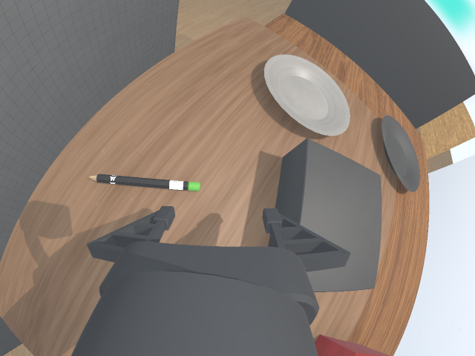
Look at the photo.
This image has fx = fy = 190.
### Given the gripper's current pointing direction, how far ahead of the fingertips is the point at (275, 58)?
A. 15.6 cm
B. 1.6 cm
C. 7.4 cm
D. 3.5 cm
A

### whats the distance gripper tips -> the pencil
A. 15.1 cm
B. 6.9 cm
B

### How far must the fingertips go to be at the plate at (307, 94)?
A. 21.2 cm
B. 10.6 cm
A

### need to line up on the point at (115, 196), how much each way
A. right 9.3 cm, up 0.1 cm
B. left 9.3 cm, up 0.1 cm
B

### My fingers need to get to the plate at (400, 153). Left or right, up or down, forward or back, by how much each?
A. left 34.1 cm, up 1.2 cm, forward 17.0 cm
B. right 34.1 cm, up 1.2 cm, forward 17.0 cm
B

### what in-plane offset gets the end effector aligned with the box at (334, 211) in the wrist cam view
A. left 9.4 cm, down 1.0 cm
B. right 9.4 cm, down 1.0 cm
B

### How far forward along the tool axis does the point at (115, 196) sit relative to the gripper's fingertips (centimetres)?
1.9 cm

